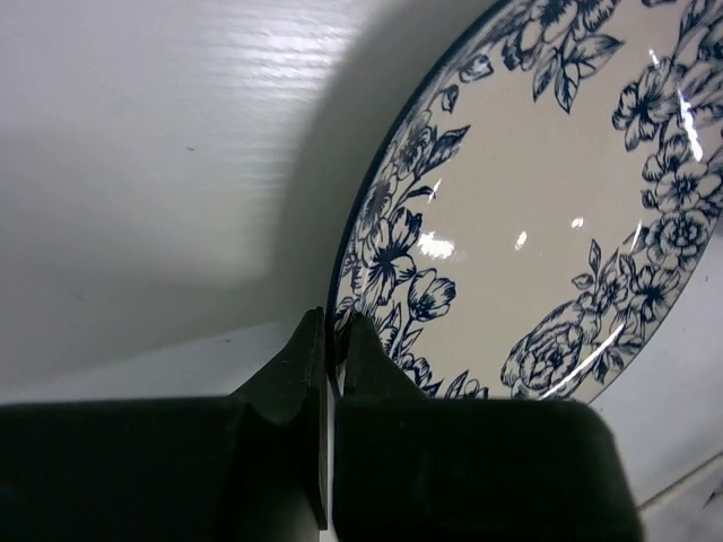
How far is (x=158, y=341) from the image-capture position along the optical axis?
0.437 feet

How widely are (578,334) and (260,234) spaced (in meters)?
0.159

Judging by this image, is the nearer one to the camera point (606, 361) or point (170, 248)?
point (170, 248)

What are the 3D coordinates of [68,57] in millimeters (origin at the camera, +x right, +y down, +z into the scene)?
(-64, -46, 94)

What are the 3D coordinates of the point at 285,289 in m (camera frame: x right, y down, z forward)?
(-0.026, 0.006, 0.146)

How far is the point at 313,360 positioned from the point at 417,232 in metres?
0.064

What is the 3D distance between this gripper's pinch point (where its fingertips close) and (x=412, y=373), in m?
0.047

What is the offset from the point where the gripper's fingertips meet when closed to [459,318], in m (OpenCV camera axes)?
(0.044, 0.000, 0.028)

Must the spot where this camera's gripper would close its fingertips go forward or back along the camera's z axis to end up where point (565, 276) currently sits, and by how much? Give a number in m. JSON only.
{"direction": "forward", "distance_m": 0.042}

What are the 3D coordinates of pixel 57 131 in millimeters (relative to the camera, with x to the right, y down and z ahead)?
(-70, -32, 99)

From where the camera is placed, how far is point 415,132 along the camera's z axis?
0.131 meters

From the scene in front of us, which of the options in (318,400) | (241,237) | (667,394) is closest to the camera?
(318,400)

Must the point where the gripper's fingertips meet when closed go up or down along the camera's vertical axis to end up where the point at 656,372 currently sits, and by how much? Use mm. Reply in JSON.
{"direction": "down", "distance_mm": 60}

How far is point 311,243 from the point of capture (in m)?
0.143

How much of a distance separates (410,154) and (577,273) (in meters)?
0.106

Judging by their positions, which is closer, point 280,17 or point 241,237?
point 280,17

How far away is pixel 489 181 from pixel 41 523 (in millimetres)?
148

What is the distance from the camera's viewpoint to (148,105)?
0.105 metres

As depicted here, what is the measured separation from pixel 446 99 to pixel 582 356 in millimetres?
150

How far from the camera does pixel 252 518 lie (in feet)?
0.168

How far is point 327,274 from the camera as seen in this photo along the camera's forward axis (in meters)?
0.151

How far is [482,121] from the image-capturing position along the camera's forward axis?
0.463ft

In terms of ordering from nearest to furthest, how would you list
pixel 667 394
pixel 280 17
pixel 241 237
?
1. pixel 280 17
2. pixel 241 237
3. pixel 667 394

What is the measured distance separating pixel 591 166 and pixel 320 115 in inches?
4.27

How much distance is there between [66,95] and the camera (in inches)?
3.82

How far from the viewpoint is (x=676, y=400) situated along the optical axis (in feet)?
1.285

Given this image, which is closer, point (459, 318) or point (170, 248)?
point (170, 248)
